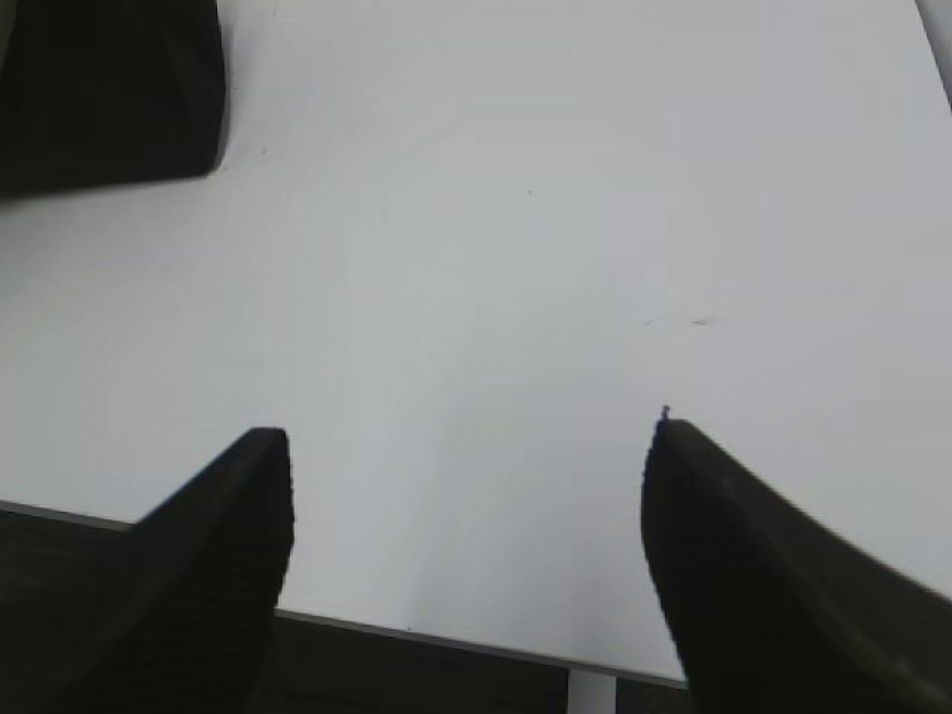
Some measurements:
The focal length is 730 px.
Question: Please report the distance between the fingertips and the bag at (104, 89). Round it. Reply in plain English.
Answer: I estimate 36 cm.

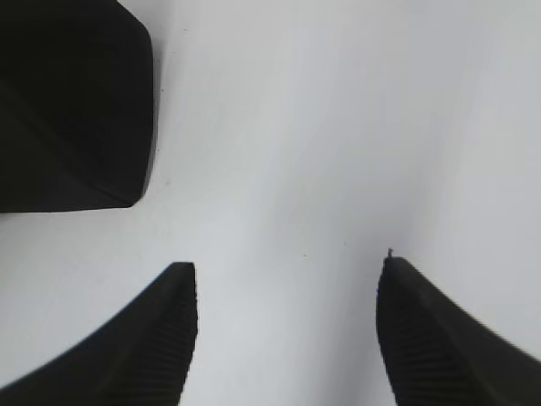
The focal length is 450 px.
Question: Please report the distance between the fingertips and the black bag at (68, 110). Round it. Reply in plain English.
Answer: I estimate 22 cm.

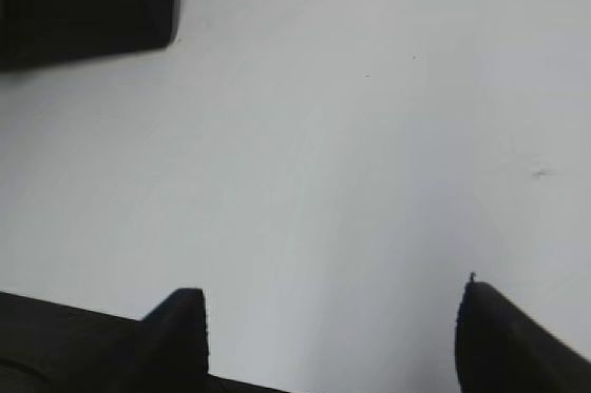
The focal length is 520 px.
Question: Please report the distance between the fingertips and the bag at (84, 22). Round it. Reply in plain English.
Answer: I estimate 35 cm.

